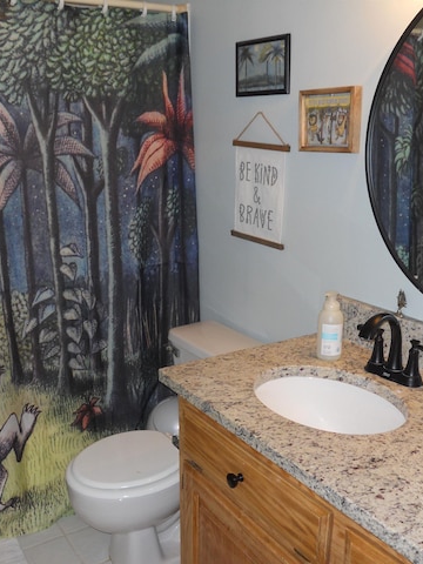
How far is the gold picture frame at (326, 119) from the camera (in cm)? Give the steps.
Opposite edges: (330, 87), (330, 152)
Actual size ≈ 18.4 cm
Apparent size = 152 − 87 = 65 px
Focal length ≈ 590 px
Distance from the camera = focal length × actual size / apparent size = 590 × 18.4 / 65 = 167.0 cm
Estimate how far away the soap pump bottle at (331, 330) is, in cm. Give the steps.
Opposite edges: (333, 291), (328, 360)
Actual size ≈ 18.1 cm
Apparent size = √((333 − 328)² + (360 − 291)²) = 69 px
Distance from the camera = focal length × actual size / apparent size = 590 × 18.1 / 69 = 154.8 cm
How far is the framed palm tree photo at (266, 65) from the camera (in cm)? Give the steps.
Opposite edges: (264, 37), (263, 95)
Actual size ≈ 18.7 cm
Apparent size = √((264 − 263)² + (95 − 37)²) = 58 px
Distance from the camera = focal length × actual size / apparent size = 590 × 18.7 / 58 = 190.2 cm
